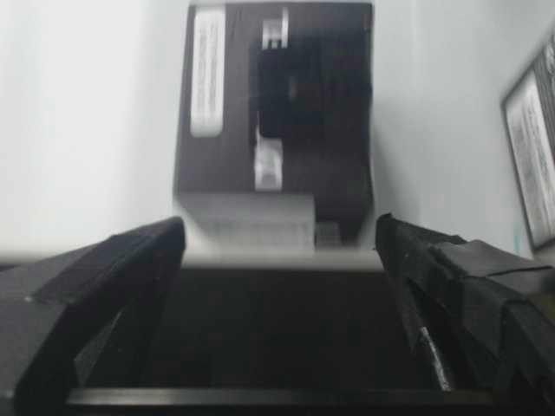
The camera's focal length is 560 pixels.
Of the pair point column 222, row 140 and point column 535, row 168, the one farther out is point column 535, row 168.
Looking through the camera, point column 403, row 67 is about 0.269m away.
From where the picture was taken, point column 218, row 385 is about 0.270m away.
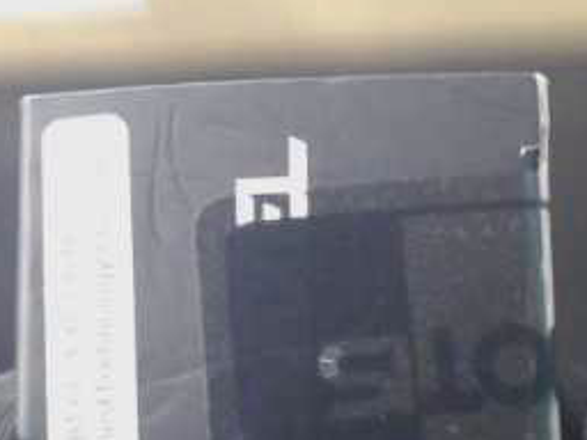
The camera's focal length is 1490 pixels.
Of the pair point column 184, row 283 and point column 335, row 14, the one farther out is point column 335, row 14.
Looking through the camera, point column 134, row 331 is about 0.130m away.
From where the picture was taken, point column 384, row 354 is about 0.128m away.
